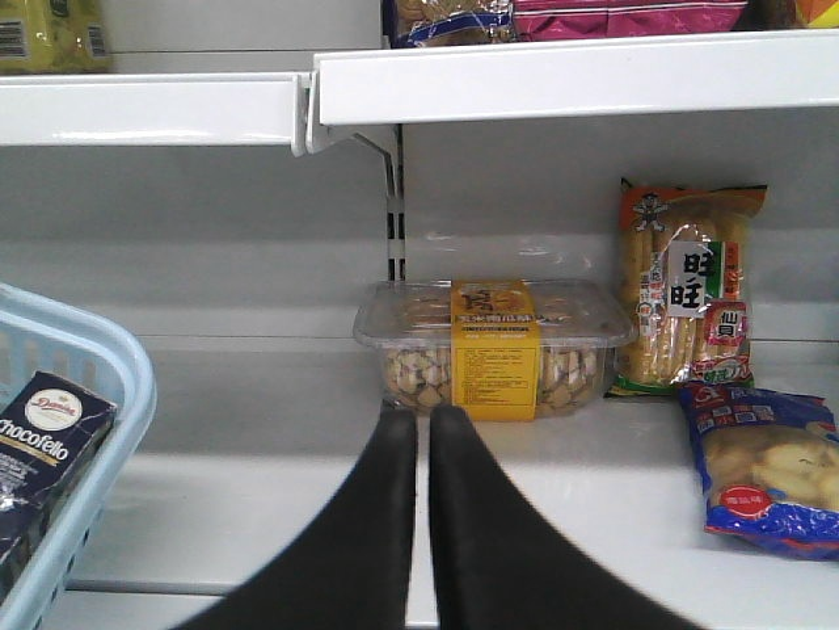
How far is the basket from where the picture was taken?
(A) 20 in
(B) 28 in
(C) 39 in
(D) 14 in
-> D
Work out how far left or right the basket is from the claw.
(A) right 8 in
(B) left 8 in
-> B
